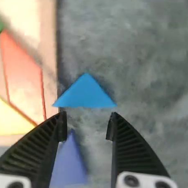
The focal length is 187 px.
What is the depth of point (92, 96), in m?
0.138
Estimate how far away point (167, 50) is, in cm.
13.5
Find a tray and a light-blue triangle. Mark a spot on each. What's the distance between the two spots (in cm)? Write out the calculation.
Tray: pixel (47, 38), depth ≈ 12.9 cm
Light-blue triangle: pixel (85, 93), depth ≈ 13.8 cm
Gap across the image ≈ 4.6 cm
Depth gap = 13.8 - 12.9 = 0.9 cm
Total distance = √(gap across the image² + depth gap²) = √(4.6² + 0.9²) = 4.7 cm
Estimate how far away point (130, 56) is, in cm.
13.8
